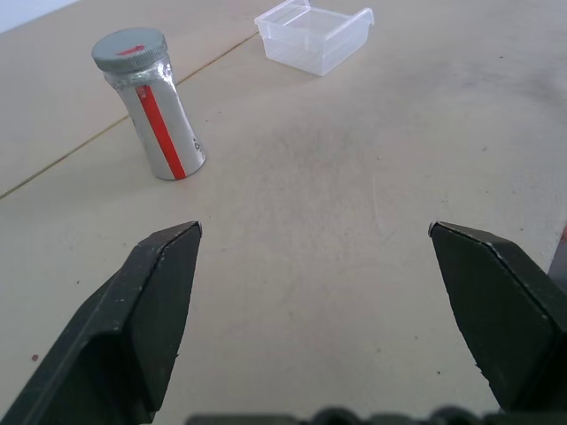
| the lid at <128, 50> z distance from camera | 9 inches |
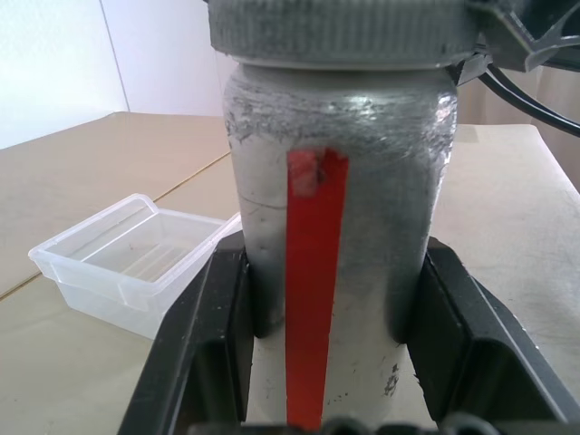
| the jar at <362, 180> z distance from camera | 2 inches |
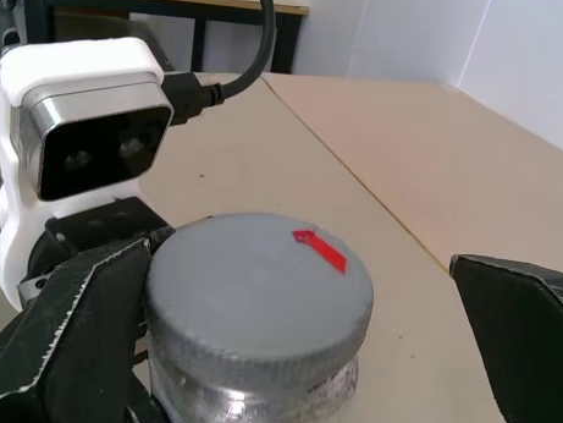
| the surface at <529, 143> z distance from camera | 29 inches |
